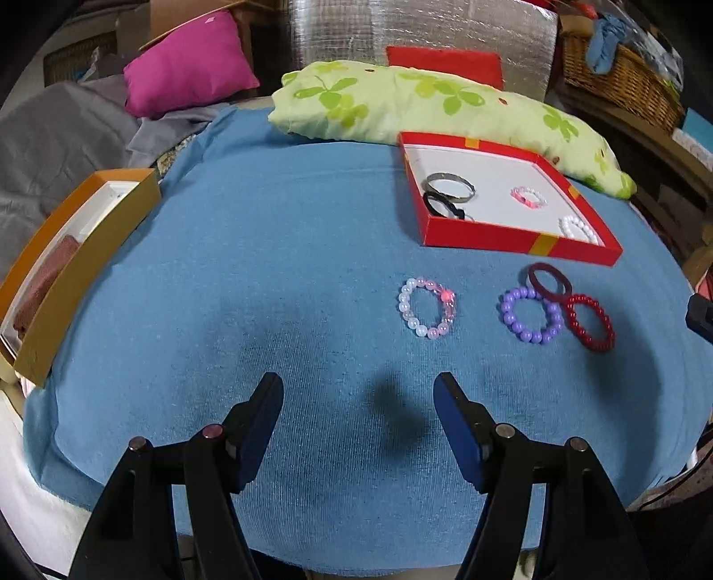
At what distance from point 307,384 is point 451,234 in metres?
0.172

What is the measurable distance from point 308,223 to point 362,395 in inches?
7.05

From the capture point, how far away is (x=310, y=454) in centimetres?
14.3

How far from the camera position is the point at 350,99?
354 millimetres

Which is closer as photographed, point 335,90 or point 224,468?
point 224,468

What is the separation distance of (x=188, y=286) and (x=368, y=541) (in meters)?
0.247

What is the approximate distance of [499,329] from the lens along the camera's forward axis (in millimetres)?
185

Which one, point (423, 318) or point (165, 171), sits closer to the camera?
point (423, 318)

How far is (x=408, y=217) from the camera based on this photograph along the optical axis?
0.269 metres

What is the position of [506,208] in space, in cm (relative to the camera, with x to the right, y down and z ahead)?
(17.9, -11.7, 27.7)

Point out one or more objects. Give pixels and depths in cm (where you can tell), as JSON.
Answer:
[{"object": "red bead bracelet", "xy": [589, 322]}, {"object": "pink cushion", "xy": [192, 63]}, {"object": "white pearl bracelet", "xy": [578, 229]}, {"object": "silver bangle", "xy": [448, 185]}, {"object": "green floral pillow", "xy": [424, 103], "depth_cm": 35.2}, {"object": "pale pink bead bracelet", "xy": [428, 308]}]

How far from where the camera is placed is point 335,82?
36.2cm

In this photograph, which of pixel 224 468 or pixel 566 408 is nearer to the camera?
pixel 224 468

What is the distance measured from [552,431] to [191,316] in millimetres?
290

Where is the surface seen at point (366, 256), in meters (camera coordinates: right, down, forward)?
(0.009, -0.042, 0.232)

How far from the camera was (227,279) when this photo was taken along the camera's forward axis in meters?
0.222

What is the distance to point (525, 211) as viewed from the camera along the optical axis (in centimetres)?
27.7

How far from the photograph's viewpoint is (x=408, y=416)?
6.08 inches
